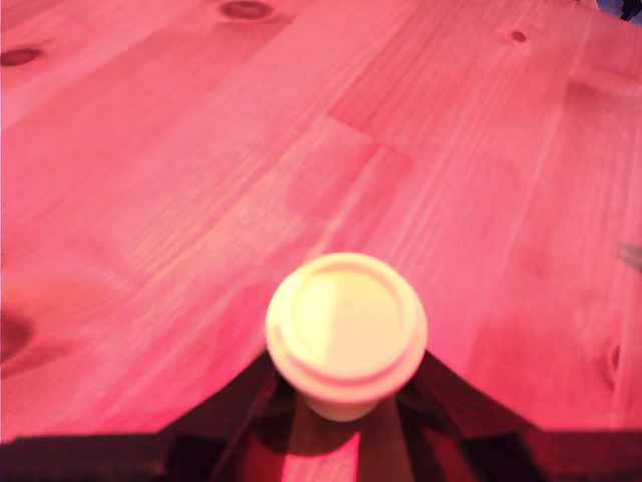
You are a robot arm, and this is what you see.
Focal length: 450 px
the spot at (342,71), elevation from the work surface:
0.0 cm
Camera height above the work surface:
12.9 cm
